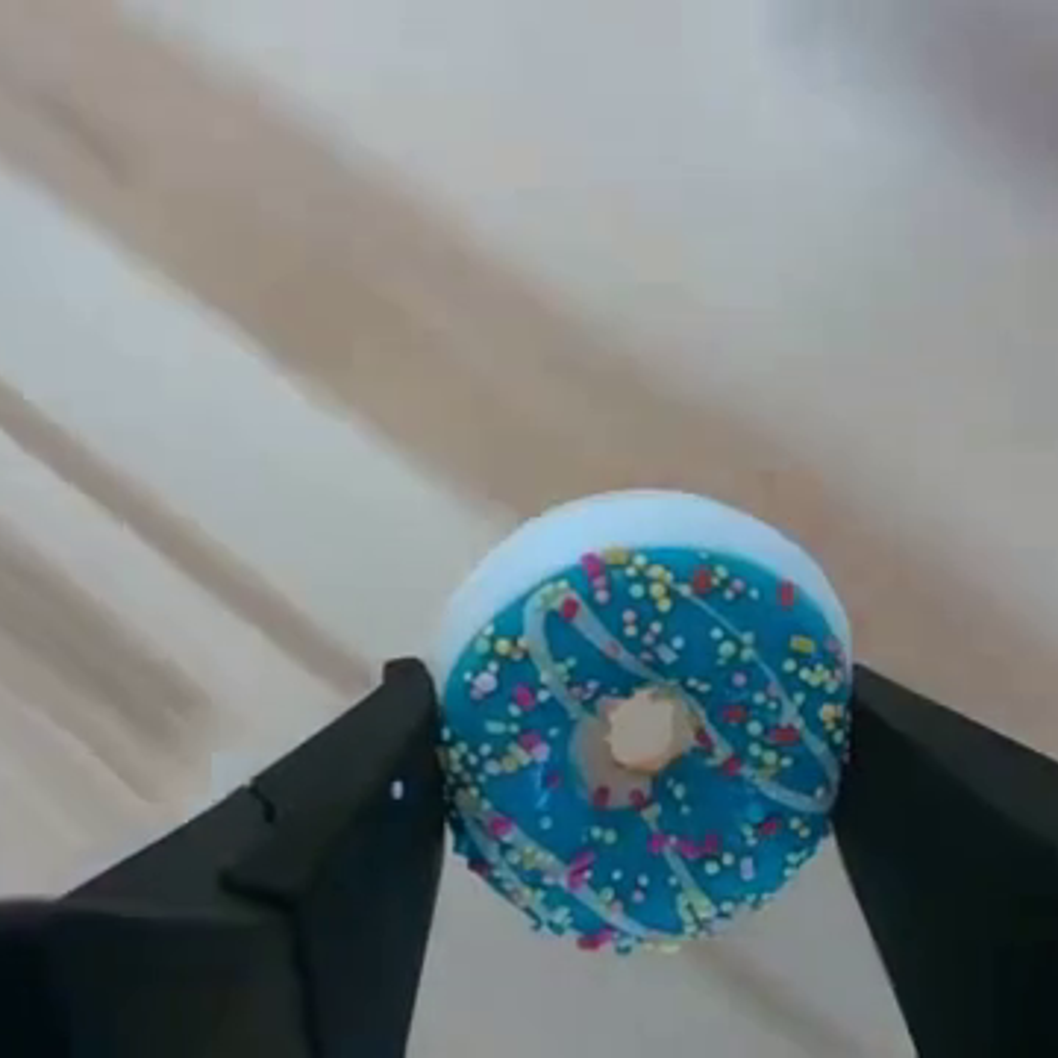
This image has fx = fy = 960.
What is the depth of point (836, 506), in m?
0.140
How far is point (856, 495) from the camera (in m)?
0.139
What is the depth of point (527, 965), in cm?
15.8
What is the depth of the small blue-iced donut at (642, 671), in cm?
9.8
